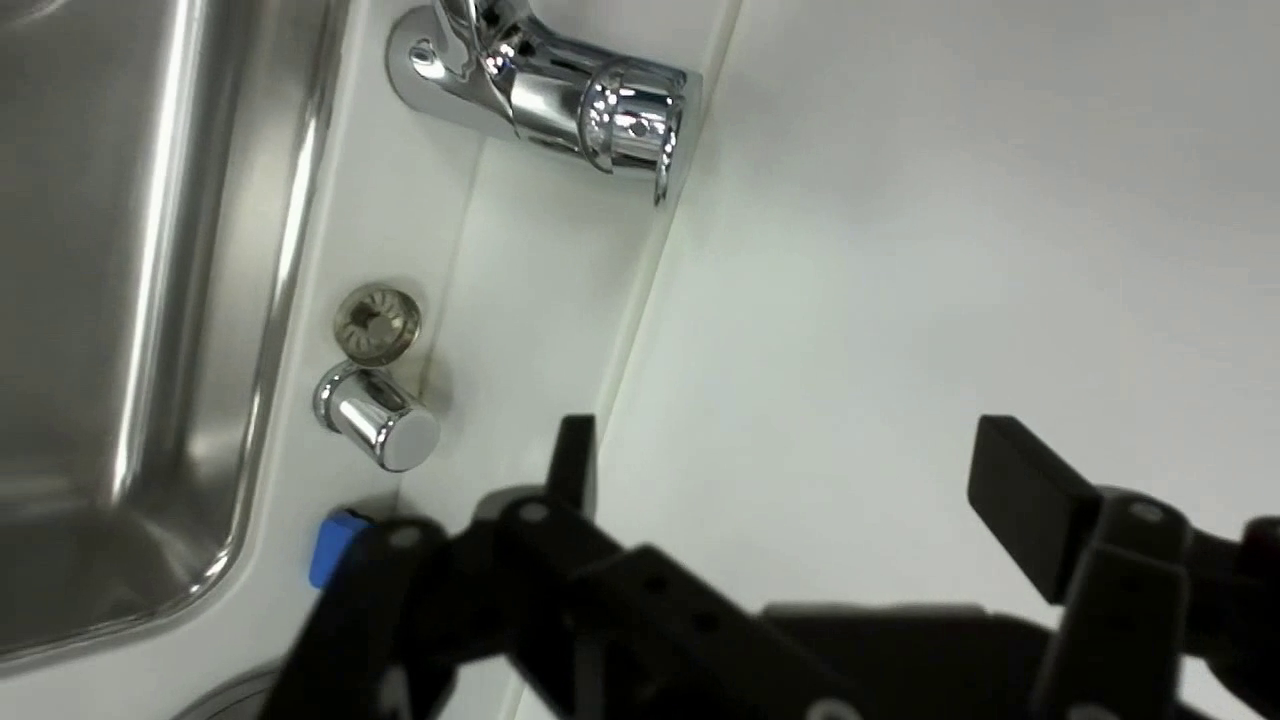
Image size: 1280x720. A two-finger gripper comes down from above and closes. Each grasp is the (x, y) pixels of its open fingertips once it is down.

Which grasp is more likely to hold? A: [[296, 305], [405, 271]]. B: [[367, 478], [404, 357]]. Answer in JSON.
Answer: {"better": "B", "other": "misses"}

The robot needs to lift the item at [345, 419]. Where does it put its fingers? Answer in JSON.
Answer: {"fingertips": [[331, 435], [435, 402]]}

